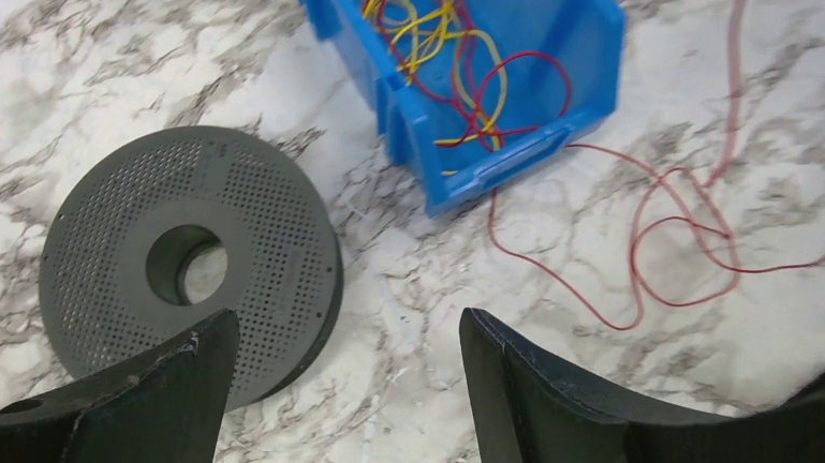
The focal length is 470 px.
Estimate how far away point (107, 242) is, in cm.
30.8
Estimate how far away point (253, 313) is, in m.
0.296
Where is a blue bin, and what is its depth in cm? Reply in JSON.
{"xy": [568, 27], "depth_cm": 31.8}
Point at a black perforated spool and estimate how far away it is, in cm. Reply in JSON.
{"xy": [197, 185], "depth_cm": 31.5}
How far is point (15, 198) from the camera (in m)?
0.388
